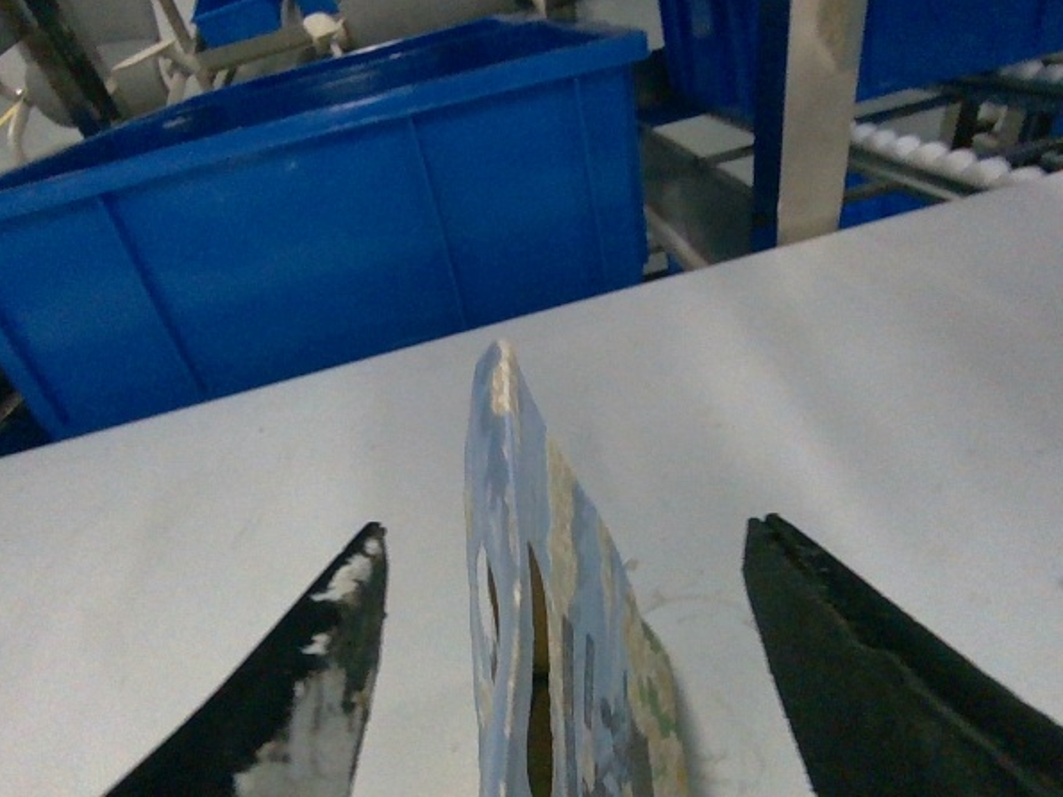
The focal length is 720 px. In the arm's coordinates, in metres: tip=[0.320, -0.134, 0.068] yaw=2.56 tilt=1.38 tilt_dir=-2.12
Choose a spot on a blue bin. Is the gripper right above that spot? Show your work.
Blue bin: at (322, 215)
Where the gripper would land: (629, 773)
Offset right in the picture ≈ -0.146 m
Offset up in the picture ≈ 0.346 m
Picture right, in the arm's axes = (cos(yaw), sin(yaw)) = (cos(2.56), sin(2.56)) = (-0.836, 0.549)
Picture up, in the arm's axes = (-sin(yaw), cos(yaw)) = (-0.549, -0.836)
Move = offset right × picture right + offset up × picture up = -0.146 × (-0.836, 0.549) + 0.346 × (-0.549, -0.836) = (-0.068, -0.369) m
Goal = tip + move = (0.320, -0.134) + (-0.068, -0.369) = (0.252, -0.503) m
Length of the move = √((-0.068)² + (-0.369)²) = 0.375 m
Lined up (within 0.02 m)? 0.375 ≥ 0.02, so no
